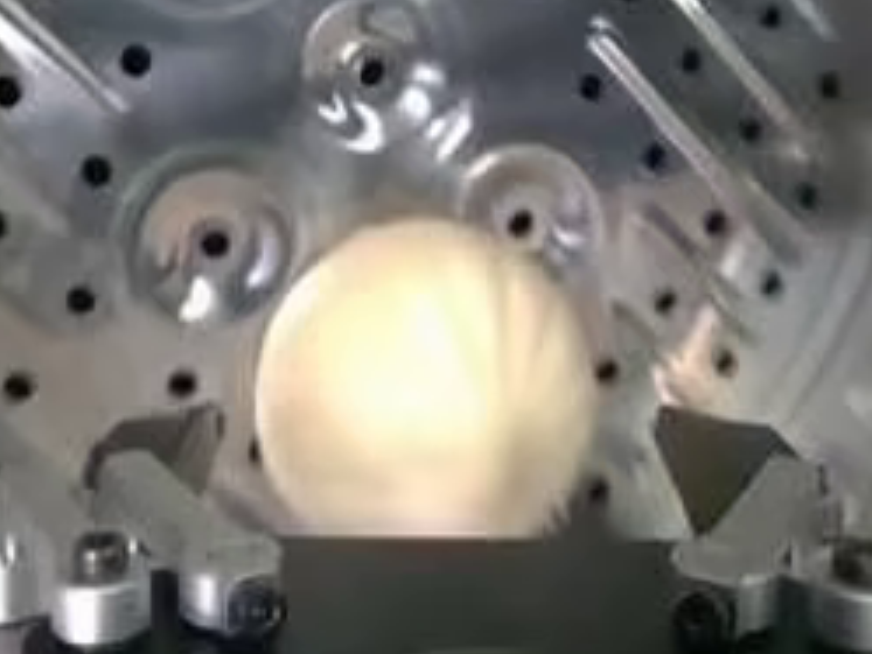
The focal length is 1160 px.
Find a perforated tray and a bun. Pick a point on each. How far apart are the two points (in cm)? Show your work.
Perforated tray: at (306, 1), depth ≈ 25.0 cm
Bun: at (428, 375), depth ≈ 22.6 cm
Difference across the image ≈ 8.0 cm
Depth difference = 25.0 - 22.6 = 2.4 cm
Straight-line distance = sqrt(difference across the image^2 + depth difference^2) = sqrt(8.0^2 + 2.4^2) = 8.4 cm
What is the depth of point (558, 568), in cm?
16.2
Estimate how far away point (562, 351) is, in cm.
23.8
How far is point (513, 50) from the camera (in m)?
0.26
